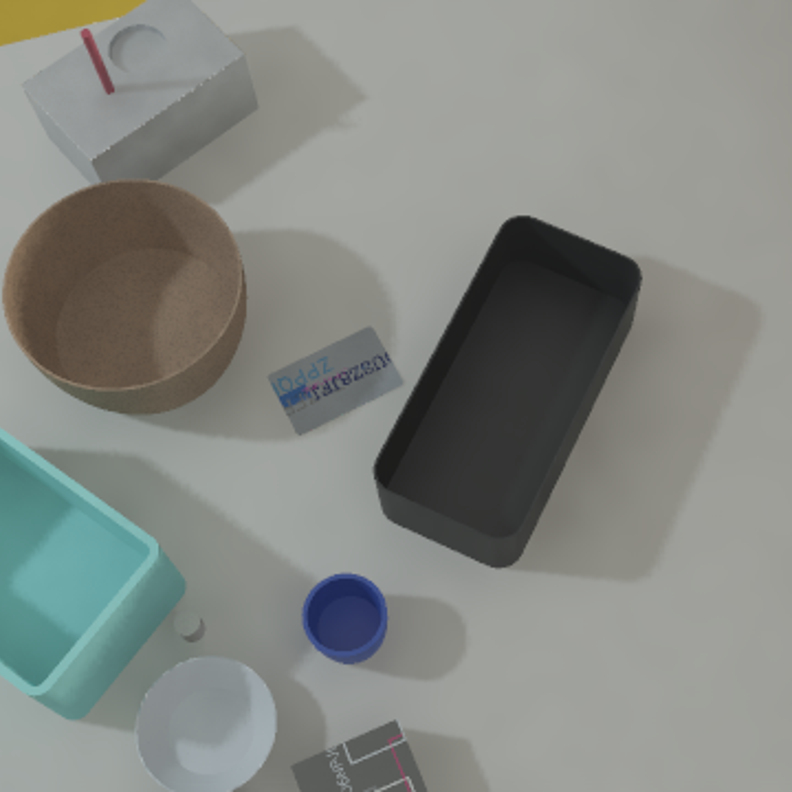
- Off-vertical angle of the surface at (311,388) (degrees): 90
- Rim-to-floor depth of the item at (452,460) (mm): 66
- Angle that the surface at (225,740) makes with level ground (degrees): 0
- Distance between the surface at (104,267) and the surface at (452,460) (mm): 303
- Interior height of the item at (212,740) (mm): 19
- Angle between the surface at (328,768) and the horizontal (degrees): 0
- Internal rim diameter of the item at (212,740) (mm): 89
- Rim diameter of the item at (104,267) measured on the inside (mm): 159
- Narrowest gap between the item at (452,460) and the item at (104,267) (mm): 131
